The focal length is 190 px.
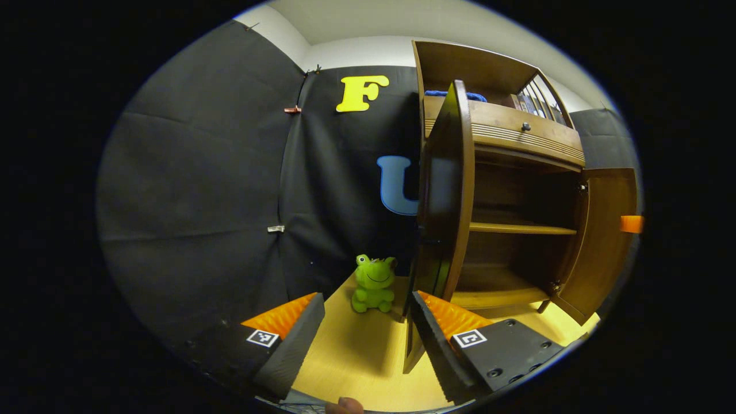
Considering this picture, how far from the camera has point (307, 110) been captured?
0.868 m

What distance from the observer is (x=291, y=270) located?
0.910 m

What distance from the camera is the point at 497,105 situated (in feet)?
1.090

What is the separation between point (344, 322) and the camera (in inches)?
19.24

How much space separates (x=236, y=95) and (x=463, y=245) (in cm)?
91.0

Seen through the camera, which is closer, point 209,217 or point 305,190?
point 209,217

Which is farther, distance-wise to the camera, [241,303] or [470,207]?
[241,303]

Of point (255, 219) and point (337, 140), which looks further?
point (337, 140)

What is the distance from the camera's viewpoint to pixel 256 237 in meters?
0.725

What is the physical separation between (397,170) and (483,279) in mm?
680

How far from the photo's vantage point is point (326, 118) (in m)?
0.859

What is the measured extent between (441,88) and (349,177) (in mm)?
722

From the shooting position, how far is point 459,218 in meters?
0.160

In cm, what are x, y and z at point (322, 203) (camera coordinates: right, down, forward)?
(-23.3, -3.3, 92.7)

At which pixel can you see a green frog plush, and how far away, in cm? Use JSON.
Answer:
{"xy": [374, 283], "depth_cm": 53.9}

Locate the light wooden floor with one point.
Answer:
(356, 356)

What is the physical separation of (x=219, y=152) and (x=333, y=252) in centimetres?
77.9

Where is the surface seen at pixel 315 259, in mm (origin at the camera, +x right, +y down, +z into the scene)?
(-287, 314, 952)

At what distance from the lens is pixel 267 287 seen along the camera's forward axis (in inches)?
30.13
